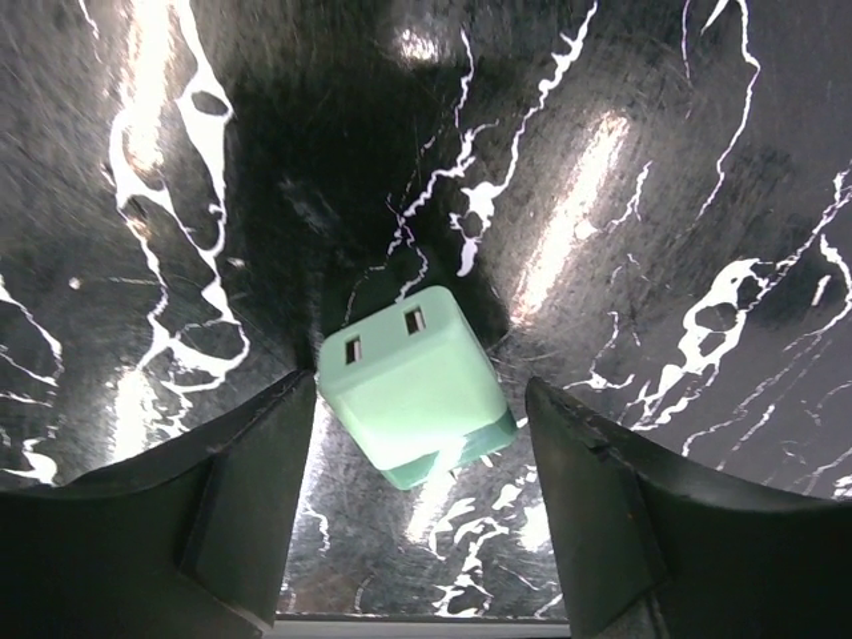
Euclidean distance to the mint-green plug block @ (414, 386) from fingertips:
22mm
